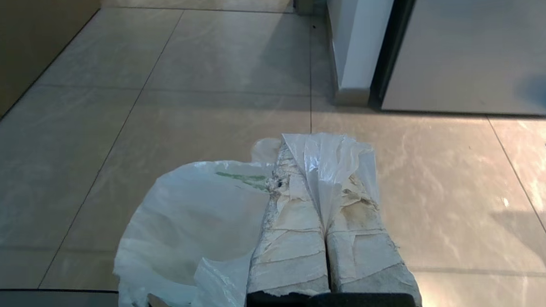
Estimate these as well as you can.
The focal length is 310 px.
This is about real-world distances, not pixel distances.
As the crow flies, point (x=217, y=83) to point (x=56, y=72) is 0.630m.
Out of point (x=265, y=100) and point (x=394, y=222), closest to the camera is point (x=394, y=222).
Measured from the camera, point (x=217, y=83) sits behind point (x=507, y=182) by 0.312m.
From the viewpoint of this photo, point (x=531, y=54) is 0.884m away.
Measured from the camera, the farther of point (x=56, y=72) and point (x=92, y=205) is point (x=56, y=72).
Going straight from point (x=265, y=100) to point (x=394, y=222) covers 0.599m.
